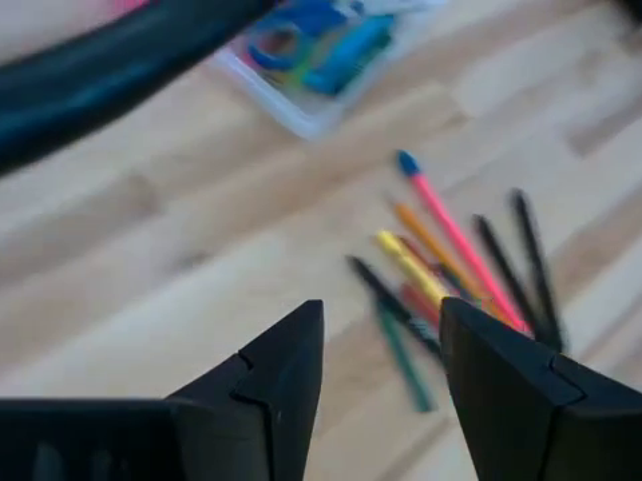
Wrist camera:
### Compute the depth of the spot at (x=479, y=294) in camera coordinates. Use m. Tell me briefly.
The spot at (x=479, y=294) is at a depth of 0.327 metres.

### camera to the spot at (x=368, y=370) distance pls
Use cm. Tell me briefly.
The camera is separated from the spot at (x=368, y=370) by 29.5 centimetres.

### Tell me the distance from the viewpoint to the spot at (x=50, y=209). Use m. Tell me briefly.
The depth of the spot at (x=50, y=209) is 0.284 metres.

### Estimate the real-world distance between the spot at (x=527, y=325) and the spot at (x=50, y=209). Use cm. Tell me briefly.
A string stretched from the spot at (x=527, y=325) to the spot at (x=50, y=209) would measure 34.8 centimetres.

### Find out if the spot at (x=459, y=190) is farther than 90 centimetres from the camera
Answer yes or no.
no

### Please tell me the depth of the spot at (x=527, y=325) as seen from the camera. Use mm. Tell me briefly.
Measured from the camera, the spot at (x=527, y=325) is 328 millimetres away.

